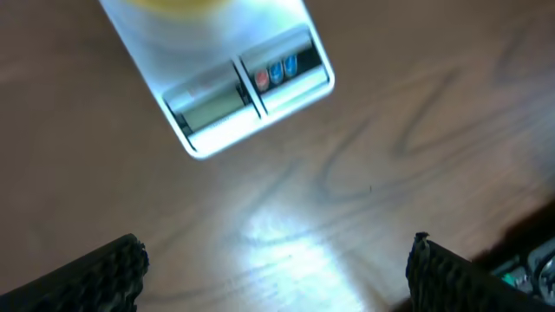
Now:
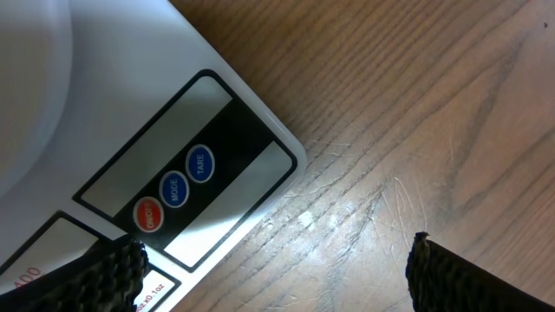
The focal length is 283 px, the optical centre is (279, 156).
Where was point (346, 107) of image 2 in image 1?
[359, 69]
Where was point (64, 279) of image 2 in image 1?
on the gripper
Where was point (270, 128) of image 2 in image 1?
[322, 59]
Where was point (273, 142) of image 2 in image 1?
[321, 65]
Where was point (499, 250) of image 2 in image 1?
[431, 187]
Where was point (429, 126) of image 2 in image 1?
[400, 94]
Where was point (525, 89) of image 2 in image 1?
[459, 94]
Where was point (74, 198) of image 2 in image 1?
[238, 56]
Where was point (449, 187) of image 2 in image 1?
[406, 133]
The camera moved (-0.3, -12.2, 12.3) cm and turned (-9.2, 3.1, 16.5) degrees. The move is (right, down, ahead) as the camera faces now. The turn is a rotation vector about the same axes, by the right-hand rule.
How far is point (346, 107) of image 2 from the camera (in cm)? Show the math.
In image 1: (359, 69)
Lens distortion: small
With the camera's turn undone = (359, 69) rotated by (9.2, -3.1, -16.5) degrees = (312, -1)
Shift in y = -1 - 107 = -108 px
Pixels from centre = -1 - 156 = -157 px
Depth = (focal length * move down - pixels from centre * move ahead) / shift = (283 * (-12.2) - (-157) * 12.3) / (-108) = (-3452.6 - (-1931.1)) / (-108) = -1521.5 / (-108) = 14.1 cm
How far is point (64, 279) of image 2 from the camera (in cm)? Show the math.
In image 1: it moves with the camera, so can't triangulate
Estimated depth ≈ 6.4 cm
